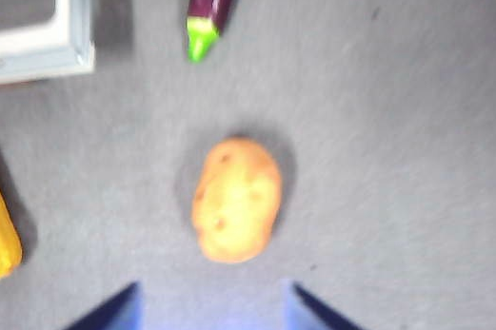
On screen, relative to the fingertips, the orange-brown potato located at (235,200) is higher.
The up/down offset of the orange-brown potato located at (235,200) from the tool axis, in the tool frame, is 30 millimeters down.
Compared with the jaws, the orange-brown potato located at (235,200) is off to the right.
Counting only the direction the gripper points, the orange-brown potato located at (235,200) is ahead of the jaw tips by 164 millimeters.
